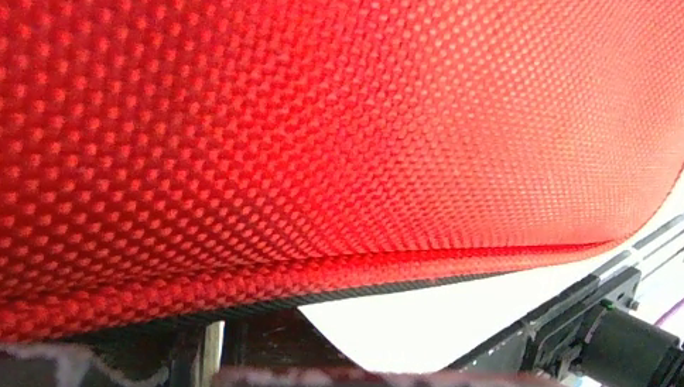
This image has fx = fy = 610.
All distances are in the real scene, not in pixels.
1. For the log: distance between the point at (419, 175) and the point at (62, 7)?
Approx. 6.0cm
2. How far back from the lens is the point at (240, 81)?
Approx. 7.2cm
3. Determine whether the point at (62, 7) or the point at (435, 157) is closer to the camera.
The point at (62, 7)
